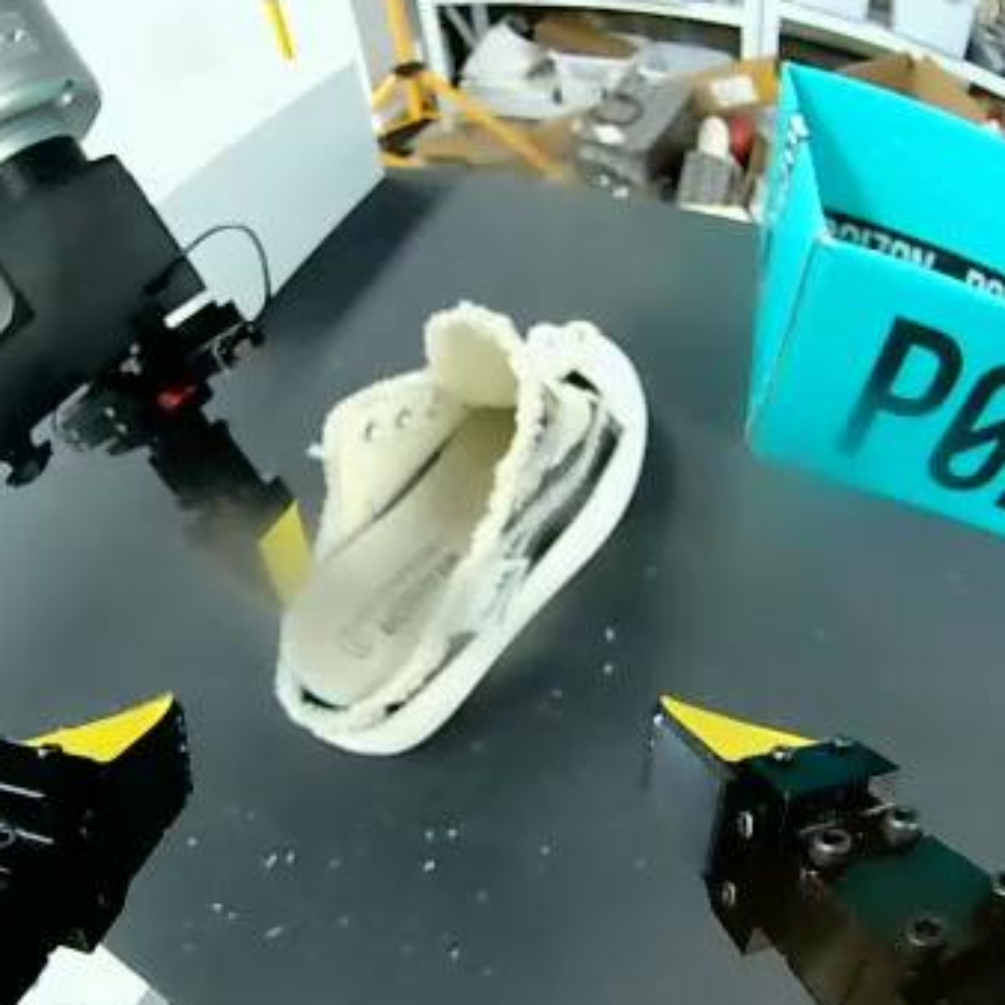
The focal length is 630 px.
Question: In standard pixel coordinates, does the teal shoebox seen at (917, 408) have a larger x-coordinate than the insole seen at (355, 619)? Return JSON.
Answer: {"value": "yes"}

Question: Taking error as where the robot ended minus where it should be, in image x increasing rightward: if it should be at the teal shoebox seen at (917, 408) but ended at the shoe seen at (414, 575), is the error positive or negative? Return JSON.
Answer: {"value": "negative"}

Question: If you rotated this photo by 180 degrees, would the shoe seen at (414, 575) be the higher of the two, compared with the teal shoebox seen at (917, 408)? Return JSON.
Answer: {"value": "yes"}

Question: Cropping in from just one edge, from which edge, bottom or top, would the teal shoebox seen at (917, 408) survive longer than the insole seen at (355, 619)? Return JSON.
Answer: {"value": "bottom"}

